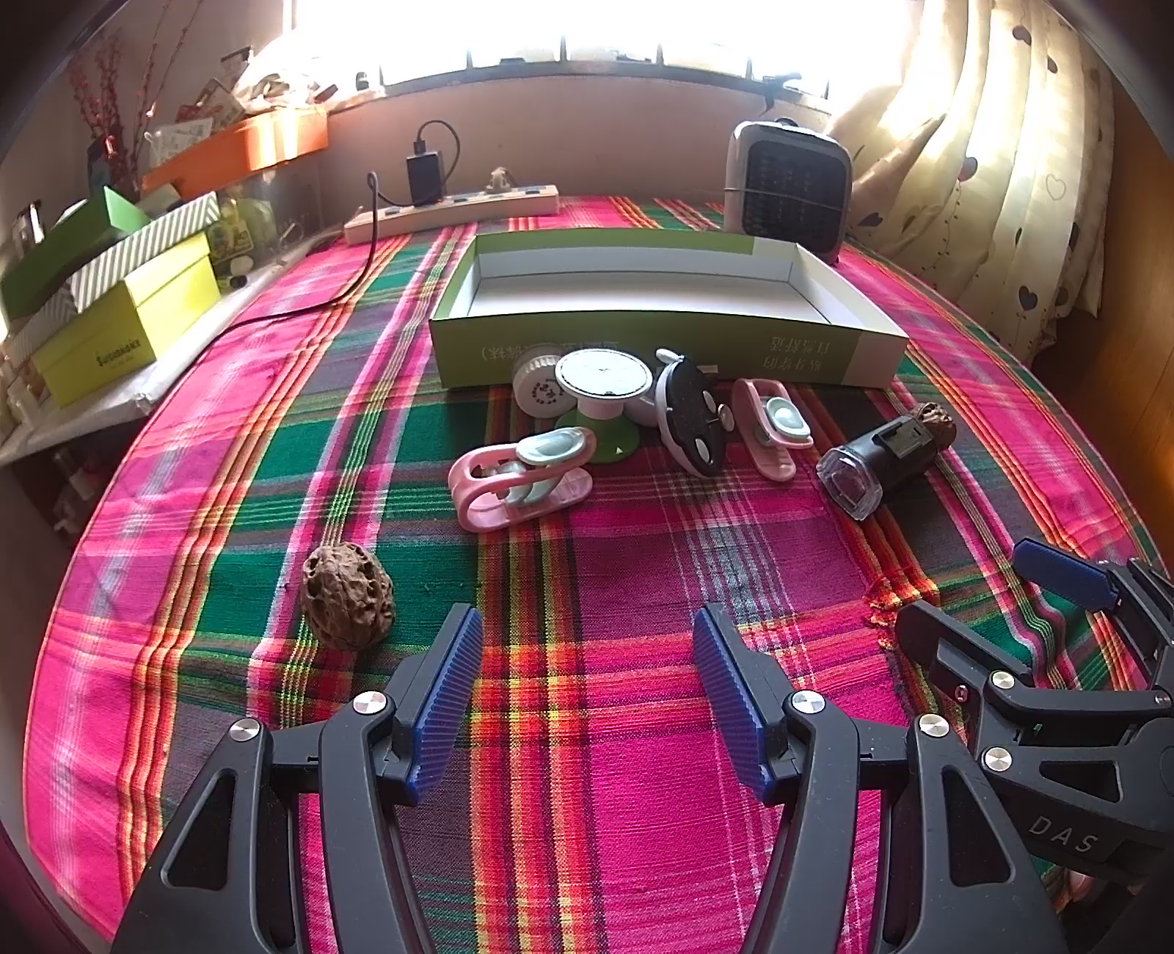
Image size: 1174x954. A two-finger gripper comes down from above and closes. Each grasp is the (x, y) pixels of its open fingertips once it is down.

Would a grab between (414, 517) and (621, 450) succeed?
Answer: No

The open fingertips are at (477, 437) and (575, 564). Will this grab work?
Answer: Yes

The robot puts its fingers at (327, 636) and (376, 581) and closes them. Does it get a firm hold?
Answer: No

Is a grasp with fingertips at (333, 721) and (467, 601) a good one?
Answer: No

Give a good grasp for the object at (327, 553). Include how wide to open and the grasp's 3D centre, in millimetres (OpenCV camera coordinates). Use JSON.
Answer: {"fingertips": [[294, 665], [416, 558]], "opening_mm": 51, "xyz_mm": [-68, 33, 118]}

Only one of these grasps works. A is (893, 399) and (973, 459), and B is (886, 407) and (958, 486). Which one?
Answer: B

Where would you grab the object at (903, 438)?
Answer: [[862, 430], [933, 497]]

